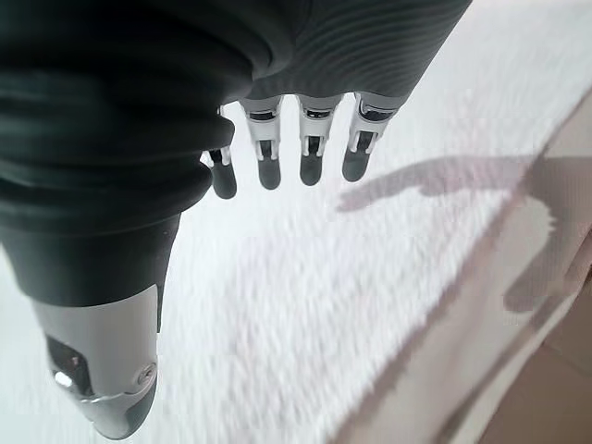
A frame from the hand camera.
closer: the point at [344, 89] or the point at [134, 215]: the point at [134, 215]
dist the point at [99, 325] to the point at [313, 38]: 0.082 metres
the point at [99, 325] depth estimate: 0.060 metres
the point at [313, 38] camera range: 0.073 metres
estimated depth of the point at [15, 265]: 0.053 metres
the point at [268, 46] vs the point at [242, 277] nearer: the point at [268, 46]
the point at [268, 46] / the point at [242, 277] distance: 0.178 metres
